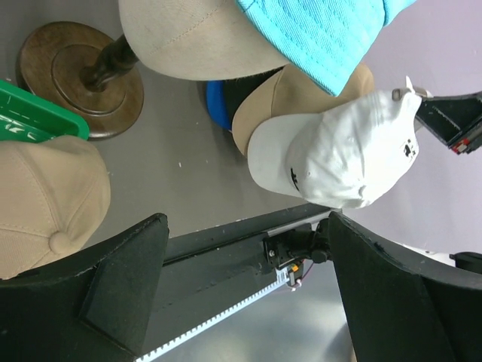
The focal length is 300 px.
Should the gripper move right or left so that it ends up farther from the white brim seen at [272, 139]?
Left
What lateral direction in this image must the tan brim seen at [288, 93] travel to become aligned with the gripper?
Left
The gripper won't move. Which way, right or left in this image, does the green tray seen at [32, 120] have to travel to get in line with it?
Right
